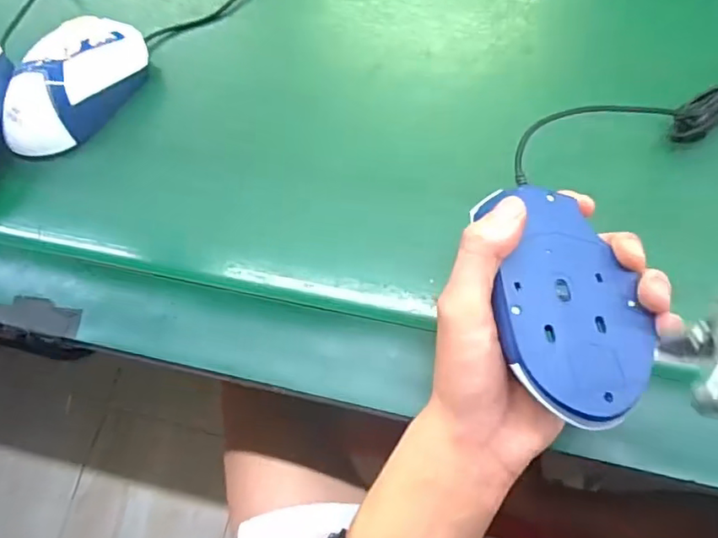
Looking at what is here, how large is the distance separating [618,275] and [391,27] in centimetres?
26.7

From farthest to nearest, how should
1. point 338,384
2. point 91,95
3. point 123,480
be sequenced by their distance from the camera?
point 123,480 → point 91,95 → point 338,384

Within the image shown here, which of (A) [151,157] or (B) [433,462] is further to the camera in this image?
(A) [151,157]

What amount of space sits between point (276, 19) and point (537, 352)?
347 mm

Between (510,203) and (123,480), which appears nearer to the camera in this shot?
(510,203)

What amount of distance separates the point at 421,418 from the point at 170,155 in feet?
0.935

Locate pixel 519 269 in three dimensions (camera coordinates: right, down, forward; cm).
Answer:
(7.6, 0.0, 26.1)

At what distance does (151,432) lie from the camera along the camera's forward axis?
1112 millimetres

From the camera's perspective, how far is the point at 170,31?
1.476ft

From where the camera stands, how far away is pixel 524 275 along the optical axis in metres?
0.260

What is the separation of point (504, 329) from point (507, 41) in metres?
0.257

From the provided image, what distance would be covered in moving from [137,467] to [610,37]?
1.079 meters

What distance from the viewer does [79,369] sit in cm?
119.9

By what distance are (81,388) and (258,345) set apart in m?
0.999

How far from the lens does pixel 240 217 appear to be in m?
0.432

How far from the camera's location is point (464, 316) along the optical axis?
258mm

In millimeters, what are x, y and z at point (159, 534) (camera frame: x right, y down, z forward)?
(-375, 497, 1078)

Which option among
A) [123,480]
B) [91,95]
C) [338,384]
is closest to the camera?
[338,384]

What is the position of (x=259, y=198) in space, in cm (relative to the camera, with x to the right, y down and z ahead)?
(-7.7, -5.5, 43.5)

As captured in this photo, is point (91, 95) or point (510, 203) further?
point (91, 95)

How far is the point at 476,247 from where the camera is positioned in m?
0.255

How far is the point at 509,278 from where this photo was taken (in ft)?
0.851

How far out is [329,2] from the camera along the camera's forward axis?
447 millimetres
